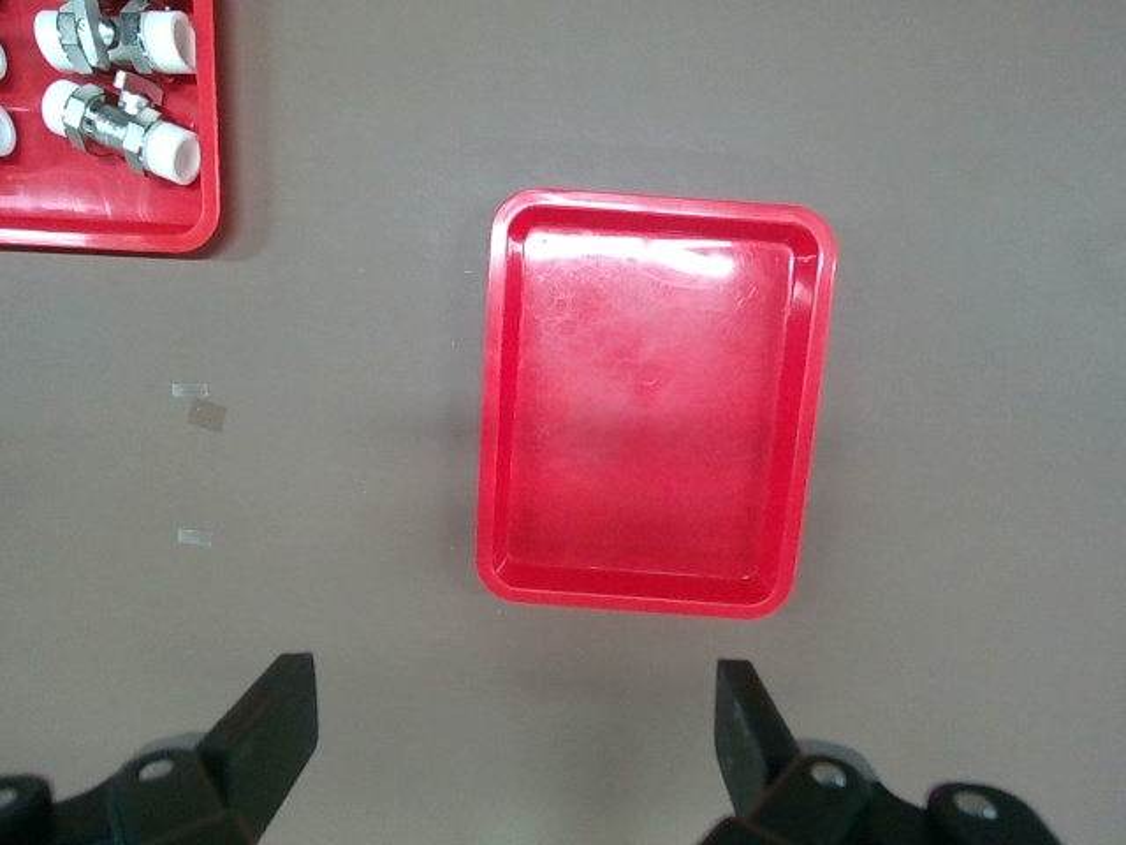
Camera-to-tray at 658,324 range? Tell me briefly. Roughly 552 millimeters from the viewpoint.
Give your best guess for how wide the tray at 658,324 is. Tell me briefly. I'd put it at 259 millimeters.
